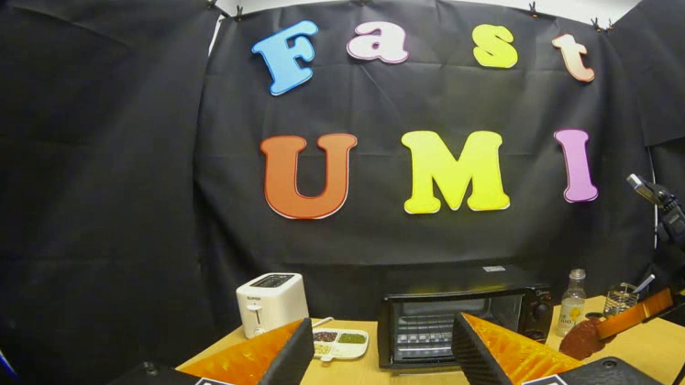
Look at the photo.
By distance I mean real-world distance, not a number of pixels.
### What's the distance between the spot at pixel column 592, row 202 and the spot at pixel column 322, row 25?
approx. 1247 mm

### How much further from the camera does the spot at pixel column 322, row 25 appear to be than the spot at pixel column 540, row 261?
approx. 231 mm

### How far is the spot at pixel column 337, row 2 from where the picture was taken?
approx. 985 mm

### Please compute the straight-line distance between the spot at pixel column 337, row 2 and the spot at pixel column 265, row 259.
approx. 1157 mm

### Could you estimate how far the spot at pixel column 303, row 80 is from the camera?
approx. 957 mm

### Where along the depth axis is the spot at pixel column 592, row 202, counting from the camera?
approx. 725 mm

